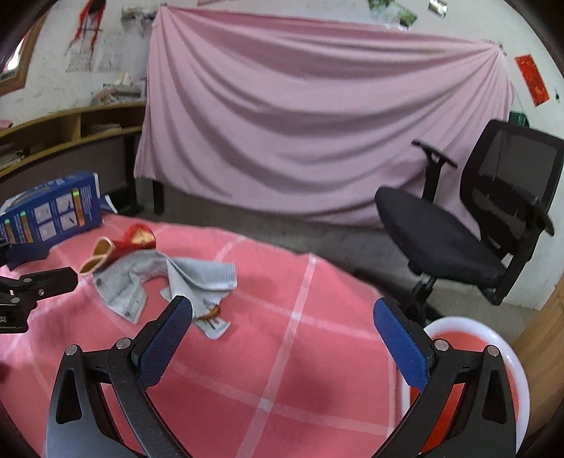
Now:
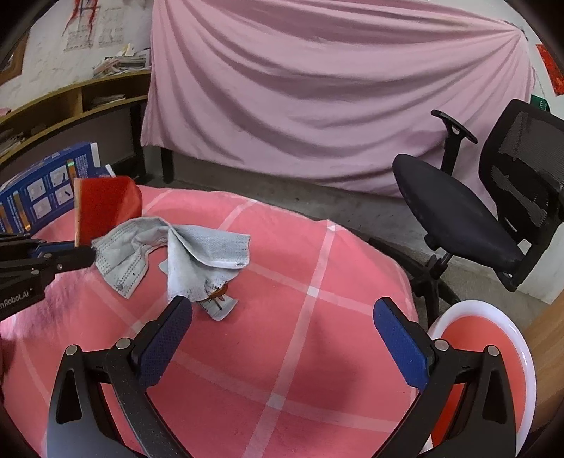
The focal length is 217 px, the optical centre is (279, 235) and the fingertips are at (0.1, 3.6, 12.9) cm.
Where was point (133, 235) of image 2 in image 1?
[131, 267]
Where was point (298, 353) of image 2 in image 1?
[283, 366]
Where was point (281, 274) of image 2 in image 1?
[267, 302]
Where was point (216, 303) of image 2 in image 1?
[211, 325]
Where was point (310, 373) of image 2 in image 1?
[295, 382]
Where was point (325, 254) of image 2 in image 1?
[307, 284]
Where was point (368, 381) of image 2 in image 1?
[350, 389]
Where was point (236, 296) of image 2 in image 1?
[228, 319]
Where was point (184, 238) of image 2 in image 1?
[180, 267]
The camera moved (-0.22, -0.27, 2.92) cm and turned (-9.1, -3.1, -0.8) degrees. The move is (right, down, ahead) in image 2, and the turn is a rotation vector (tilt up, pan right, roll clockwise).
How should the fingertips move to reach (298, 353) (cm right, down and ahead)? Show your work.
Same point in image 1: (283, 366)
Lens distortion: too large to triangulate
Depth by eye ≈ 13.1 cm
Right of the camera ≈ 1.2 cm
Down from the camera ≈ 8.1 cm
From the fingertips = (right, down, depth) - fingertips = (1.2, 8.1, 13.1) - (0.1, 3.6, 12.9) = (1.1, 4.5, 0.2) cm
Would the fingertips close on that exact spot? no
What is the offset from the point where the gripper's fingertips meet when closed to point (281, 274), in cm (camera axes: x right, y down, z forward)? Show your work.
Same point in image 1: (267, 302)
Lens distortion: small
With the camera's turn undone = (267, 302) rotated by (9.1, 3.1, 0.8) degrees = (278, 266)
Parallax in y = 266 - 274 = -8 px, too small to triangulate
Depth by eye ≈ 18.9 cm
Right of the camera = (x - centre x) · depth / focal length = (281 - 279) · 18.9 / 217 = 0.2 cm
Down from the camera = (y - centre y) · depth / focal length = (274 - 235) · 18.9 / 217 = 3.4 cm
From the fingertips = (right, down, depth) - fingertips = (0.2, 3.4, 18.9) - (0.1, 3.6, 12.9) = (0.1, -0.2, 6.0) cm
Would the fingertips close on that exact spot? no
